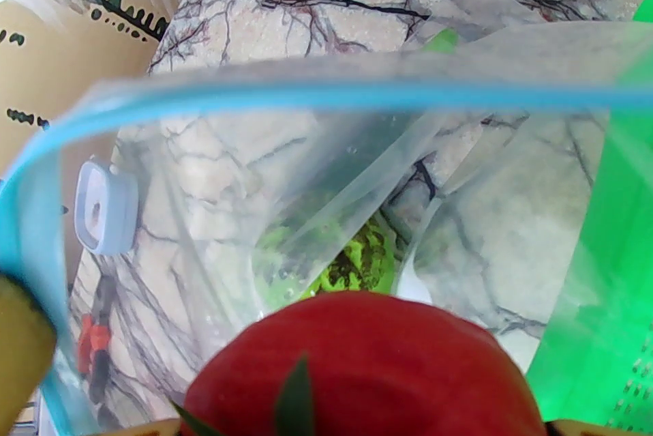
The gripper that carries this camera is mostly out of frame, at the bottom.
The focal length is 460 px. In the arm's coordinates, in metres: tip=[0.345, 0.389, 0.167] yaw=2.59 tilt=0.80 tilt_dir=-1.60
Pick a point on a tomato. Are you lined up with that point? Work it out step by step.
Tomato: at (368, 383)
Going straight down, the gripper lands at: (383, 418)
Gap right in the picture ≈ 0.007 m (measured parallel to the ground, though from here the point appears left of the landing spot)
Gap up in the picture ≈ 0.013 m
Picture right, in the arm's axes = (cos(yaw), sin(yaw)) = (cos(2.59), sin(2.59)) = (-0.852, 0.524)
Picture up, in the arm's axes = (-sin(yaw), cos(yaw)) = (-0.524, -0.852)
Move = gap right × picture right + gap up × picture up = 0.007 × (-0.852, 0.524) + 0.013 × (-0.524, -0.852) = (-0.013, -0.007) m
New position = tip + move = (0.345, 0.389) + (-0.013, -0.007) = (0.332, 0.382) m
Length of the move = √((-0.013)² + (-0.007)²) = 0.015 m
Lined up (within 0.02 m)? 0.015 < 0.02, so yes
